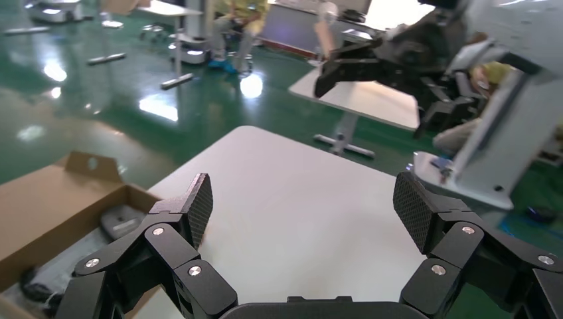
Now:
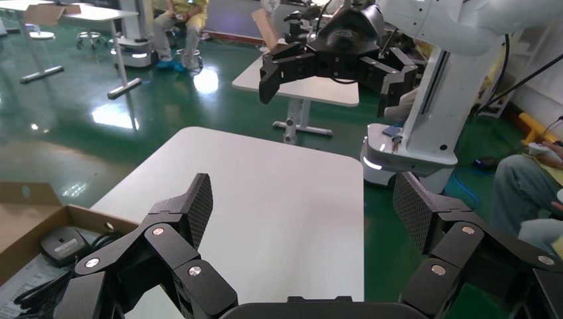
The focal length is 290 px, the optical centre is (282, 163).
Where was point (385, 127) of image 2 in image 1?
[433, 158]
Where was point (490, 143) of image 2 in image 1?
[546, 193]
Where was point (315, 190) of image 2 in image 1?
[374, 212]
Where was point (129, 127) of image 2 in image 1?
[174, 119]
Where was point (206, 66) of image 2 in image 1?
[255, 71]
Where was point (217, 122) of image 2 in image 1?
[259, 127]
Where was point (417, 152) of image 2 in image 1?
[468, 189]
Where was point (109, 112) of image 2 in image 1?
[159, 102]
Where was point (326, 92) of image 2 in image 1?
[383, 111]
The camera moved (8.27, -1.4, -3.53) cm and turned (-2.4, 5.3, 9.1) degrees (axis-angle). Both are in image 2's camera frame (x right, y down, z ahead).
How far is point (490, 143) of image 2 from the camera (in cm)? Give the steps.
Same point in image 1: (546, 193)
Lens distortion: small
Corrected for the turn = (546, 193) rotated by (2.4, -5.3, -9.1) degrees = (501, 142)
Disparity in x = 501 − 490 = 11 px
Pixels from centre = 501 − 282 = 219 px
Depth = (focal length × move right − pixels from centre × move ahead) / disparity = (290 × 8.27 − 219 × (-3.53)) / 11 = (2398.3 − (-773.07)) / 11 = 3171.37 / 11 = 288.3 cm
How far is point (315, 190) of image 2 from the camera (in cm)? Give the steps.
Same point in image 1: (374, 212)
Lens distortion: small
Corrected for the turn = (374, 212) rotated by (2.4, -5.3, -9.1) degrees = (350, 186)
Disparity in x = 350 − 315 = 35 px
Pixels from centre = 350 − 282 = 68 px
Depth = (focal length × move right − pixels from centre × move ahead) / disparity = (290 × 8.27 − 68 × (-3.53)) / 35 = (2398.3 − (-240.04)) / 35 = 2638.34 / 35 = 75.4 cm
